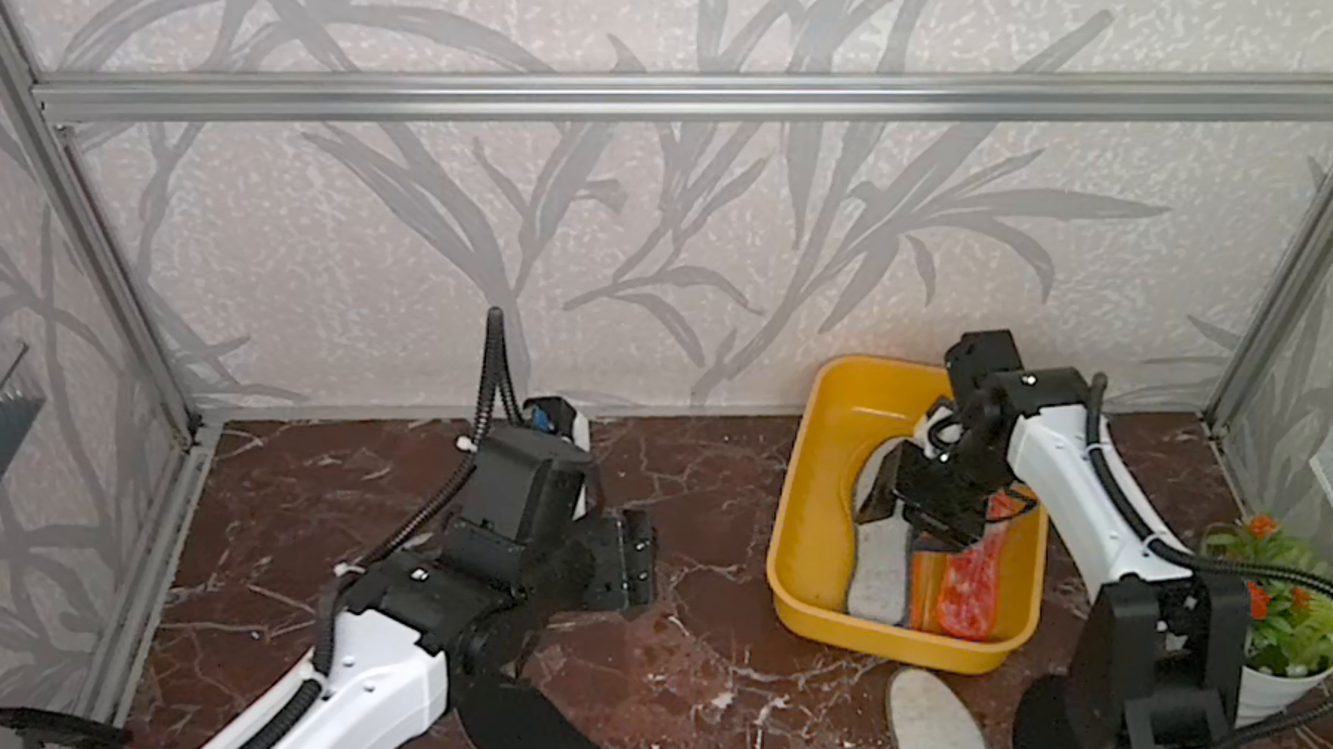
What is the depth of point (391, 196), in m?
1.054
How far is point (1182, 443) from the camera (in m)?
1.215
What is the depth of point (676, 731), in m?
0.983
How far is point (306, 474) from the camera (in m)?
1.184
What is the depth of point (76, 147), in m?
0.998
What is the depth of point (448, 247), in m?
1.100
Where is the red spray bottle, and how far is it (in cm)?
(36, 728), 80.1 cm
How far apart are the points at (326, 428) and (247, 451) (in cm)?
8.7
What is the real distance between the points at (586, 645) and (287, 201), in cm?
51.7
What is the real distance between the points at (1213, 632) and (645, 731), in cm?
47.9
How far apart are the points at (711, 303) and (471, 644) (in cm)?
66.9
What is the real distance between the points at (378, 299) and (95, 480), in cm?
33.9
